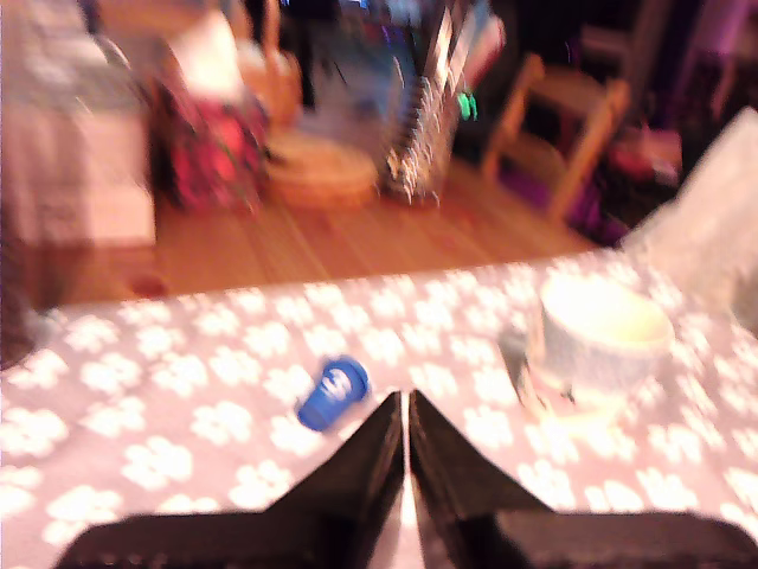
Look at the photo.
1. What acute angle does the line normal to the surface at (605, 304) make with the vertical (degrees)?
75 degrees.
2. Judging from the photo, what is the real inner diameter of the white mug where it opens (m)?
0.077 m.
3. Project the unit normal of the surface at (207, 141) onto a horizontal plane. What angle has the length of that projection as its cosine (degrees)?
1 degree.
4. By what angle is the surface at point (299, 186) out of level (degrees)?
85 degrees.
